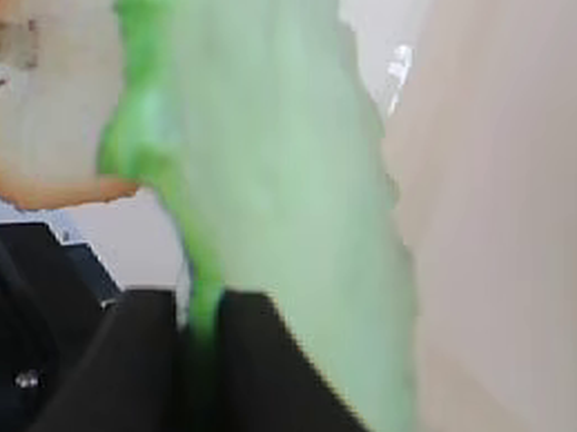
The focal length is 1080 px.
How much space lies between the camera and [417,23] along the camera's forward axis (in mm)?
264

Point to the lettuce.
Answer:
[266,105]

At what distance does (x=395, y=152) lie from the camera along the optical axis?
0.276 meters

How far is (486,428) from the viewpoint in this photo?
26.0 cm

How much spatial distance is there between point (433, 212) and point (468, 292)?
0.069ft

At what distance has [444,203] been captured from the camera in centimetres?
26.5

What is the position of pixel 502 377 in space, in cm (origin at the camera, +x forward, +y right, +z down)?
(25.5, 4.8, 3.6)

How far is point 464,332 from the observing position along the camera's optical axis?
0.263 metres

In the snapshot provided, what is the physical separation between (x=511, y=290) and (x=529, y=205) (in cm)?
2.0

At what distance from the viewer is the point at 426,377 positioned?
27.5cm

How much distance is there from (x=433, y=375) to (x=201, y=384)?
16.6 centimetres

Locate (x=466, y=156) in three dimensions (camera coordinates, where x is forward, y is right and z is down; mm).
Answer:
(257, 41, -14)

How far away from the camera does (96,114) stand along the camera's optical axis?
0.997 ft

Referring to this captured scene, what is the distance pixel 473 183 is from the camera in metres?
0.256
